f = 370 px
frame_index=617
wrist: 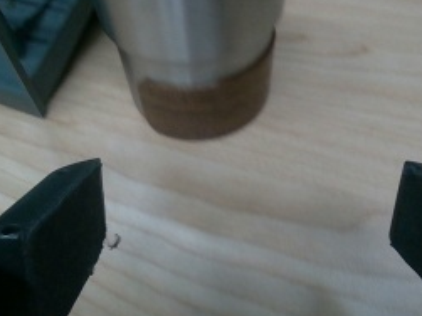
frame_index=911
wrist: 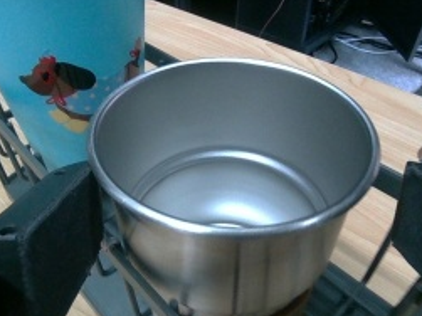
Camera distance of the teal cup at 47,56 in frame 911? 14.3 cm
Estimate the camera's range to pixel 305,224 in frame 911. 7.3 cm
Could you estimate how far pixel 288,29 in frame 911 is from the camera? 156.4 cm
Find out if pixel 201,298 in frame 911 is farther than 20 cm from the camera No
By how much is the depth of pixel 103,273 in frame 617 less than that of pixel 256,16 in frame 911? 147.3 cm
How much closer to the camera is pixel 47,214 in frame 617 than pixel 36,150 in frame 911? 12.5 cm
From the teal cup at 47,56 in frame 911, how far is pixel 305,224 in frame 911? 12.0 cm
